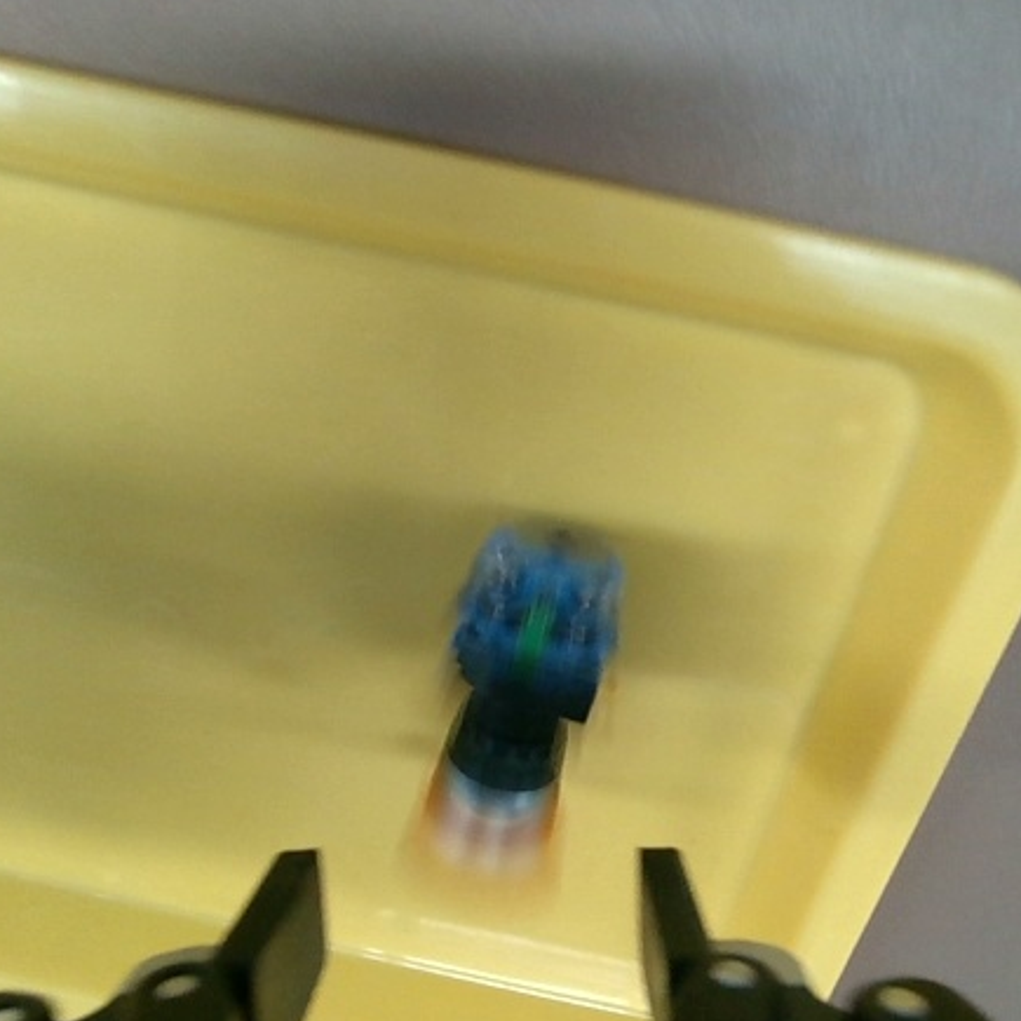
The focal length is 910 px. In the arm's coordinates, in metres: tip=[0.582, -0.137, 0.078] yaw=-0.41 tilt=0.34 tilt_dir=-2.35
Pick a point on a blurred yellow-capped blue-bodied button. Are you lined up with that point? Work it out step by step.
Blurred yellow-capped blue-bodied button: pixel (526, 677)
Going straight down, the gripper lands at: (512, 740)
Error right in the picture ≈ 0.003 m
Error up in the picture ≈ 0.015 m
Picture right, in the arm's axes = (cos(yaw), sin(yaw)) = (cos(-0.41), sin(-0.41)) = (0.917, -0.399)
Picture up, in the arm's axes = (-sin(yaw), cos(yaw)) = (0.399, 0.917)
Move = error right × picture right + error up × picture up = 0.003 × (0.917, -0.399) + 0.015 × (0.399, 0.917) = (0.009, 0.013) m
New position = tip + move = (0.582, -0.137) + (0.009, 0.013) = (0.591, -0.124) m
Distance to move = √(0.009² + 0.013²) = 0.016 m
Lined up (within 0.02 m)? 0.016 < 0.02, so yes
